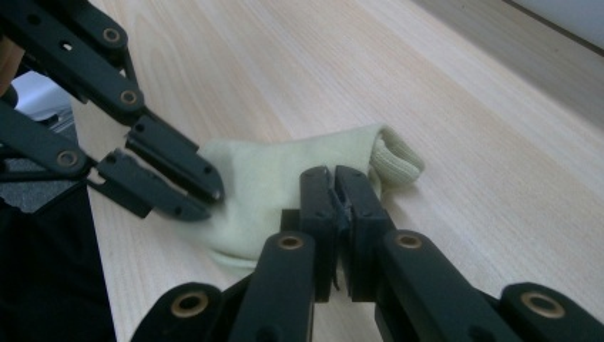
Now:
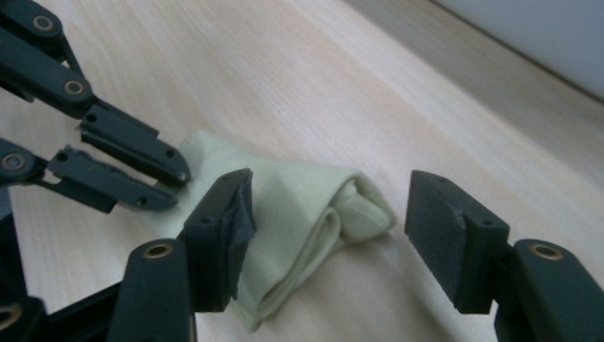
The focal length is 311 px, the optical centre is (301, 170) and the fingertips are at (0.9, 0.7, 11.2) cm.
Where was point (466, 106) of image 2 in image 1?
[536, 100]
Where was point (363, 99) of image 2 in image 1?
[427, 90]
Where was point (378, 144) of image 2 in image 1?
[443, 136]
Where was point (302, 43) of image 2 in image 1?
[364, 36]
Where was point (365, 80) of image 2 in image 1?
[428, 72]
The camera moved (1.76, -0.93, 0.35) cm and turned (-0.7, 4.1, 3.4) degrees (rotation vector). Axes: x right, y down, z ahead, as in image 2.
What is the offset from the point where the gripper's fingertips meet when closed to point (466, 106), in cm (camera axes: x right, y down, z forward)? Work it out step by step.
Same point in image 1: (536, 100)
Lens distortion: small
Corrected for the turn = (536, 100) rotated by (0.7, -4.1, -3.4) degrees = (499, 87)
Shift in x = 499 - 466 = 33 px
Pixels from centre = 499 - 301 = 198 px
Depth = (focal length * move right - pixels from centre * move ahead) / shift = (311 * 1.76 - 198 * 0.35) / 33 = (547.36 - 69.3) / 33 = 478.06 / 33 = 14.5 cm
Right of the camera = (x - centre x) * depth / focal length = (466 - 301) * 14.5 / 311 = 7.7 cm
Down from the camera = (y - centre y) * depth / focal length = (106 - 170) * 14.5 / 311 = -3.0 cm
From the fingertips = (right, down, depth) - fingertips = (7.7, -3.0, 14.5) - (0.9, 0.7, 11.2) = (6.8, -3.7, 3.3) cm
Would the fingertips close on that exact spot? no
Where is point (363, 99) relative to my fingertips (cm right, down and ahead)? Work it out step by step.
Same point in image 1: (427, 90)
Lens distortion: small
Corrected for the turn = (427, 90) rotated by (0.7, -4.1, -3.4) degrees = (397, 81)
Shift in x = 397 - 363 = 34 px
Pixels from centre = 397 - 301 = 96 px
Depth = (focal length * move right - pixels from centre * move ahead) / shift = (311 * 1.76 - 96 * 0.35) / 34 = (547.36 - 33.6) / 34 = 513.76 / 34 = 15.1 cm
Right of the camera = (x - centre x) * depth / focal length = (363 - 301) * 15.1 / 311 = 3.0 cm
Down from the camera = (y - centre y) * depth / focal length = (99 - 170) * 15.1 / 311 = -3.4 cm
From the fingertips = (right, down, depth) - fingertips = (3.0, -3.4, 15.1) - (0.9, 0.7, 11.2) = (2.1, -4.1, 3.9) cm
Would the fingertips close on that exact spot? no
